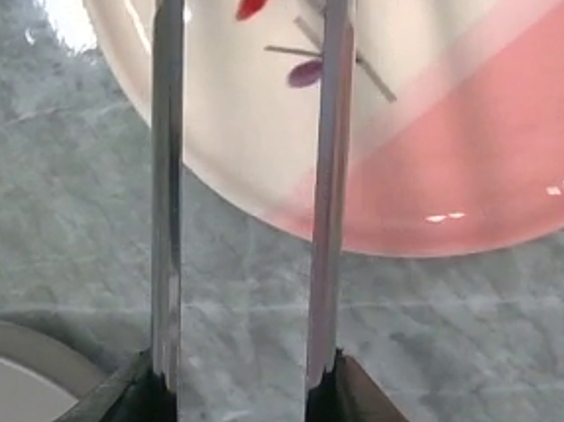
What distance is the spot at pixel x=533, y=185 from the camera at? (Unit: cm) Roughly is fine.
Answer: 25 cm
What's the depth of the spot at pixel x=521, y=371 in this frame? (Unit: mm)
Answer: 272 mm
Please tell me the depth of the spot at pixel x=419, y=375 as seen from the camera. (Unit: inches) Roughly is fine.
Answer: 11 in
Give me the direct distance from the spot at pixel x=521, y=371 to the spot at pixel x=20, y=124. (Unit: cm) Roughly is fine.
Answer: 19 cm
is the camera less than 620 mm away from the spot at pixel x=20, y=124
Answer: Yes
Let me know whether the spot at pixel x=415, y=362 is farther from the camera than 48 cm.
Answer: No
